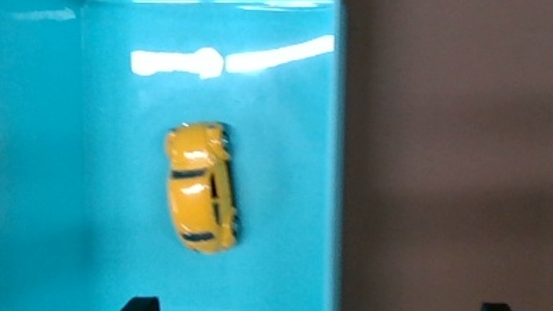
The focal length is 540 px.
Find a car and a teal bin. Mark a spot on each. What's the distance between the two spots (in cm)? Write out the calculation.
Car: pixel (200, 192), depth ≈ 41.6 cm
Teal bin: pixel (101, 55), depth ≈ 45.0 cm
Difference in the image plane ≈ 14.4 cm
Depth difference = 45.0 - 41.6 = 3.4 cm
Straight-line distance = √(difference in the image plane² + depth difference²) = √(14.4² + 3.4²) = 14.8 cm
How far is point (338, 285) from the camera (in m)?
0.43
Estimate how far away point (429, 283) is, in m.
0.44
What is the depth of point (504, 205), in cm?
42.3
